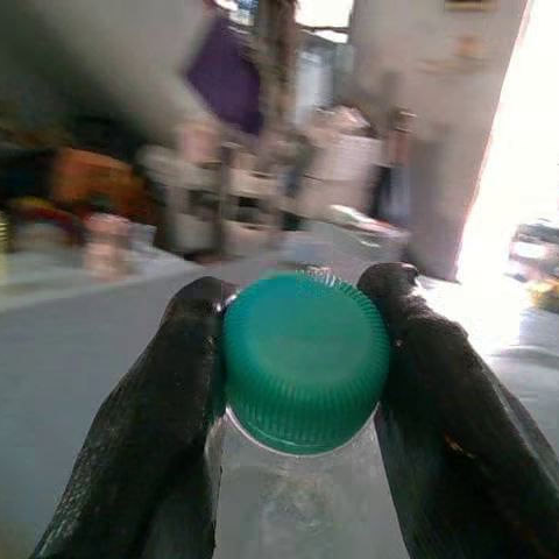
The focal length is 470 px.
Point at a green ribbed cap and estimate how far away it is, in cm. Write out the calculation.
Position in the image: (306, 338)
Edges: (306, 275), (306, 453)
Size in the image = 453 − 275 = 178 px
True size ≈ 3.2 cm
Distance = focal length × true size / size in the image = 470 × 3.2 / 178 = 8.4 cm
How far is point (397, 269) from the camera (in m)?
0.096
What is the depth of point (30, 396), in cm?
36.1
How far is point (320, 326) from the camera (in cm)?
8.1
